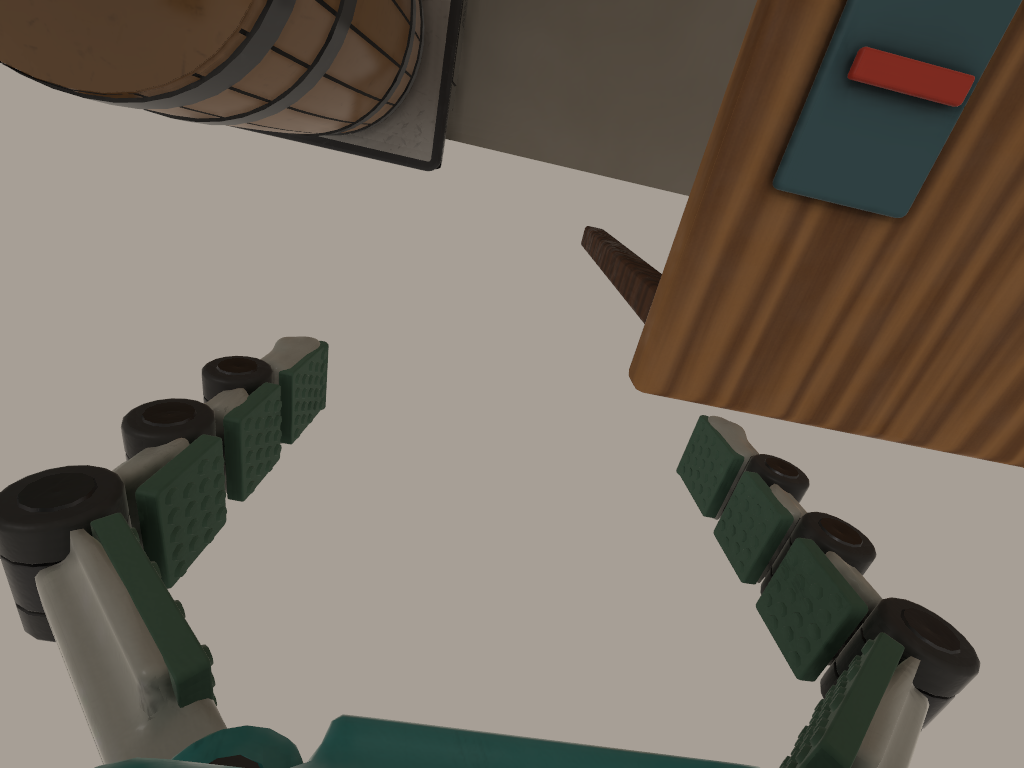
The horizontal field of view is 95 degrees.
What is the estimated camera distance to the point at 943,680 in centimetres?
7.7

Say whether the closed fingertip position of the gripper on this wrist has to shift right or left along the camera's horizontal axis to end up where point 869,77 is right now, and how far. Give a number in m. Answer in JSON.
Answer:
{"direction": "right", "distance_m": 0.259}

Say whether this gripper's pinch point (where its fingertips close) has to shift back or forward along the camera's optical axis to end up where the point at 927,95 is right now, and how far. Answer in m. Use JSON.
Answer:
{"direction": "forward", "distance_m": 0.197}

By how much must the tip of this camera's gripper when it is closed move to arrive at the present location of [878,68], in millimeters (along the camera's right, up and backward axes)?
(264, 236, -189)

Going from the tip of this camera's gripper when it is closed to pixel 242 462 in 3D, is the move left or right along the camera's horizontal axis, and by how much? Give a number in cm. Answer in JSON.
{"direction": "left", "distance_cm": 5.8}

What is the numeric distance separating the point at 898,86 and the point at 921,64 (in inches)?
0.70

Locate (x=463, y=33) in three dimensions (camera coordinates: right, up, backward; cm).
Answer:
(-9.6, 69.4, -93.0)

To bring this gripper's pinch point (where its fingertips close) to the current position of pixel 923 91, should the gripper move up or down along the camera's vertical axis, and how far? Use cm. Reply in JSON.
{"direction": "up", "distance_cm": 22.3}

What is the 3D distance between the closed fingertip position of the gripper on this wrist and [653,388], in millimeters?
358

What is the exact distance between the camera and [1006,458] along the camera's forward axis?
51.1 centimetres

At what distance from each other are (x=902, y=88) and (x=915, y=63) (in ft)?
0.05

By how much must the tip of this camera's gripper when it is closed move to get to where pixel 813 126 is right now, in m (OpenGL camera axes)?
(0.235, 0.209, -0.217)

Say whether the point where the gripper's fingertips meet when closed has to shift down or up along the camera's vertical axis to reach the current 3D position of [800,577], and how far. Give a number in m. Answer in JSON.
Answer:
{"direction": "down", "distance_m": 0.032}

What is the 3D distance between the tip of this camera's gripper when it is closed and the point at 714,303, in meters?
0.35

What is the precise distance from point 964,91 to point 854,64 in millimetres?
86

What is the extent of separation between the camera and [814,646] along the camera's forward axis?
0.09 metres

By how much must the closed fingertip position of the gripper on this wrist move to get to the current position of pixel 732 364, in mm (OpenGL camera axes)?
(218, 27, -316)

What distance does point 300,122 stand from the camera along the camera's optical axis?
64.0 centimetres

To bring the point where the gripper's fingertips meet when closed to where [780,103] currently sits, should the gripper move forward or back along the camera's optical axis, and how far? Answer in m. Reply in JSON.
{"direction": "forward", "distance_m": 0.220}

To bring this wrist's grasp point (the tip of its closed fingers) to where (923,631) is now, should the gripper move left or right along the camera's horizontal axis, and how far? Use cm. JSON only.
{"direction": "right", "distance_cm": 7.0}
